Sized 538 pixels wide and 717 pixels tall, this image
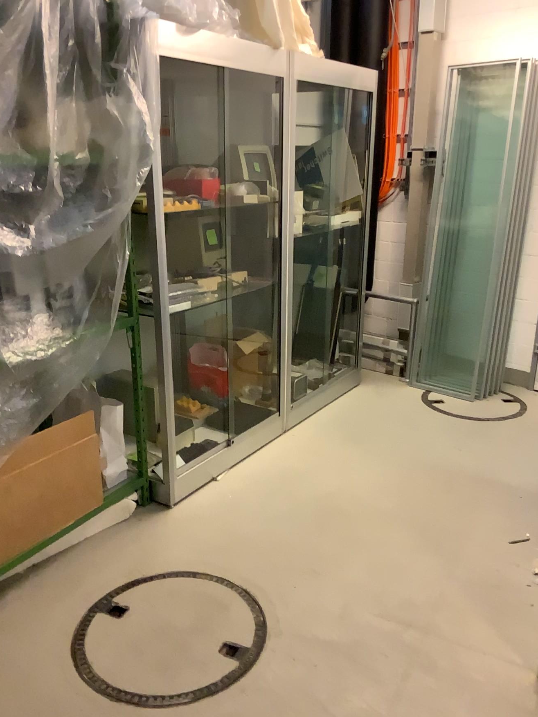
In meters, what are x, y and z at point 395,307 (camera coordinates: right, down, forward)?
(0.92, -0.37, 4.76)

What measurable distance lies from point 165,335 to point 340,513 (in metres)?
1.12

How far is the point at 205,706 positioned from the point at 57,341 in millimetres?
1308

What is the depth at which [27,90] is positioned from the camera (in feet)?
7.09

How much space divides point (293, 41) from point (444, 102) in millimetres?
1510

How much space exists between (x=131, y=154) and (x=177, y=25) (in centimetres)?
60

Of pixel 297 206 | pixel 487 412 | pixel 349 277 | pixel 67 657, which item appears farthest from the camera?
pixel 349 277

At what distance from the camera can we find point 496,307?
429cm

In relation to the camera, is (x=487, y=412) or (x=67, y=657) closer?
(x=67, y=657)

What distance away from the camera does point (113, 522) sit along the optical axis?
2806 millimetres

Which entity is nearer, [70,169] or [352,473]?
[70,169]

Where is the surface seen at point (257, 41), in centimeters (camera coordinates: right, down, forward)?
(-6, -152, 313)

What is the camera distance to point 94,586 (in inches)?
95.0

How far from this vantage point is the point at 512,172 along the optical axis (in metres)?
4.10

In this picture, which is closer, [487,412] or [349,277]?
[487,412]

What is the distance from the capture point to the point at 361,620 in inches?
88.4

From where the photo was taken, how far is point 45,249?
2164 millimetres

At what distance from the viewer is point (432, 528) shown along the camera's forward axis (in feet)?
9.14

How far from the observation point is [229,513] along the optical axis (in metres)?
2.94

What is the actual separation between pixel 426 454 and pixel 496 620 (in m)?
1.31

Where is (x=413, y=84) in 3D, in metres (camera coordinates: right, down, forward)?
(1.00, -1.90, 4.52)

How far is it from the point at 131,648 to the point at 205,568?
1.57ft

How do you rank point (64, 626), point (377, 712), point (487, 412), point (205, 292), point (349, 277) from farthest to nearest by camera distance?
1. point (349, 277)
2. point (487, 412)
3. point (205, 292)
4. point (64, 626)
5. point (377, 712)
